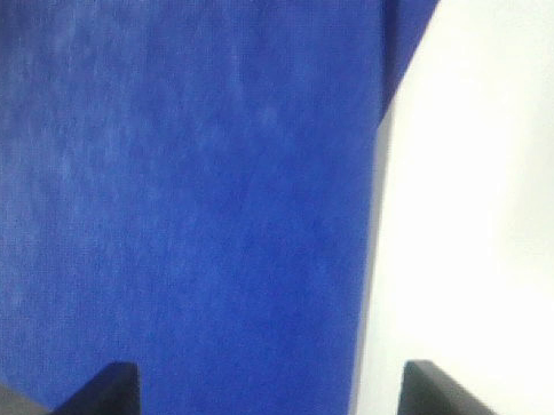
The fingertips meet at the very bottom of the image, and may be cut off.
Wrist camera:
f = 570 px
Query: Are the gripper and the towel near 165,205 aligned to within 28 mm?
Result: no
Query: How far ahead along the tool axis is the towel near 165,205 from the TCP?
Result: about 226 mm
